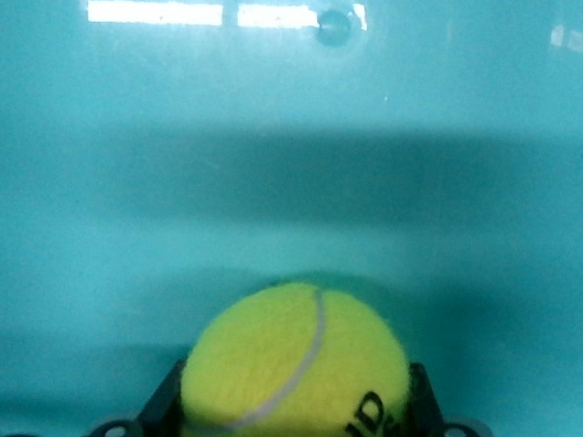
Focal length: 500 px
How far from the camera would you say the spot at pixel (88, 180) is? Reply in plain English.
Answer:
The spot at pixel (88, 180) appears at a camera distance of 15.9 cm.
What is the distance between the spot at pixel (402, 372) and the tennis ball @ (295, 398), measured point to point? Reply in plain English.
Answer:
A string stretched from the spot at pixel (402, 372) to the tennis ball @ (295, 398) would measure 3.1 cm.
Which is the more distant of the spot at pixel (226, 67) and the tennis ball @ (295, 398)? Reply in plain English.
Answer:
Comparing the spot at pixel (226, 67) with the tennis ball @ (295, 398), the object at greater depth is the spot at pixel (226, 67).
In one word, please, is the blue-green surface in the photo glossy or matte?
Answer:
Glossy
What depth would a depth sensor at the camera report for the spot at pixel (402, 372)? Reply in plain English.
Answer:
The estimated depth of the spot at pixel (402, 372) from the camera is 12.6 cm.
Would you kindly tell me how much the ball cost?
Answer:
Can't tell from the photo.
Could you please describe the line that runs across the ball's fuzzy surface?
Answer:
It is a curved, pale greyish seam.
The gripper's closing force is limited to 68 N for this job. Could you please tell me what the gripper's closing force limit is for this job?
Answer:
The closing force limit is 68 N.
